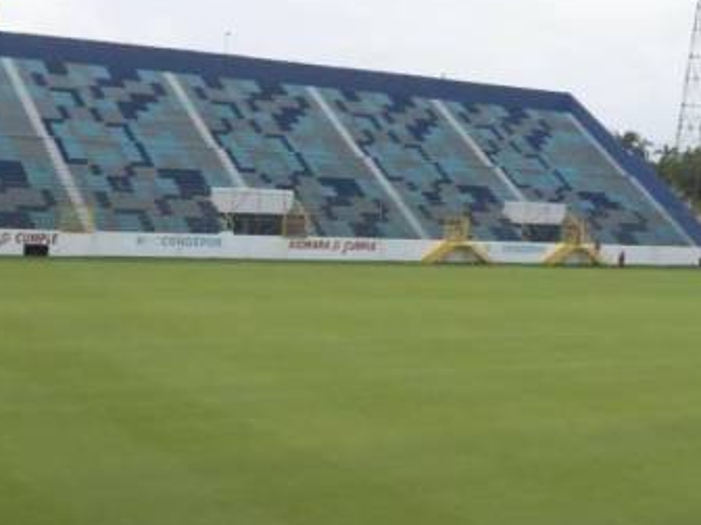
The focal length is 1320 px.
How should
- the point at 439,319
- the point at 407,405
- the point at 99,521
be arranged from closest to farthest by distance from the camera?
the point at 99,521 → the point at 407,405 → the point at 439,319

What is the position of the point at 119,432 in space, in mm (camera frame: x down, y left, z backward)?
(2455, 3329, -18815)

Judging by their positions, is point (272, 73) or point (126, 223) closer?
point (126, 223)

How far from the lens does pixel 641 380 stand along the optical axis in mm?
26809

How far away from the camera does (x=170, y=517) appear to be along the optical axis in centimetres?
1526

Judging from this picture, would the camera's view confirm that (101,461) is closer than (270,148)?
Yes

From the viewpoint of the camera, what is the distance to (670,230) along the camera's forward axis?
2288 inches

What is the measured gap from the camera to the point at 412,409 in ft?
72.4

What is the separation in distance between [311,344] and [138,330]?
3.66 meters

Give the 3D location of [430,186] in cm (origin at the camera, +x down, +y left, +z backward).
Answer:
(-310, -321, -5419)

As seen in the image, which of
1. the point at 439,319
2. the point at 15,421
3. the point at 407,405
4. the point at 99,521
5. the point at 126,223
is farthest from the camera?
the point at 126,223

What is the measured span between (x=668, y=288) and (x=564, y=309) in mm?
9694

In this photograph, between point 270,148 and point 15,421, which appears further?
point 270,148

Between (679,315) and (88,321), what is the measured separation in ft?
58.2

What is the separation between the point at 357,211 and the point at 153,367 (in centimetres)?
2748

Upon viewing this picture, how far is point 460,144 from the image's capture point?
2309 inches

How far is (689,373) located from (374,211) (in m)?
24.1

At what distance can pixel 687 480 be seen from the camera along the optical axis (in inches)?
754

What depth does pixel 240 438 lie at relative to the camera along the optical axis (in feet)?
62.6

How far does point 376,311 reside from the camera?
110ft

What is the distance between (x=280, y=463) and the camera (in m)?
18.0

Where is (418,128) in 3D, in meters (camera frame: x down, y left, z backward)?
(-5.92, -2.93, -58.61)

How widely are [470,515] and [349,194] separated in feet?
116
